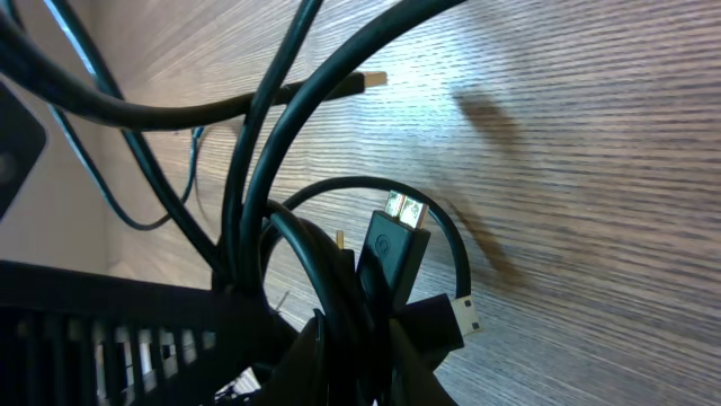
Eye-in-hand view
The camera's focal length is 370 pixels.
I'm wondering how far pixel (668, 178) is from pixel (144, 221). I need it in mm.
around 550mm
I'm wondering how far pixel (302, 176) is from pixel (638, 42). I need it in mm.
around 177mm
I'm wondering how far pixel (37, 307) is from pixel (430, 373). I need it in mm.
around 86mm
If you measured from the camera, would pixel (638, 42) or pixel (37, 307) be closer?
pixel (37, 307)
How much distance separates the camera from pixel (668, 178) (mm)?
around 108mm
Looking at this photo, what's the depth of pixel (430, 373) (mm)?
around 65mm
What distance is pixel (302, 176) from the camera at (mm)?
around 235mm
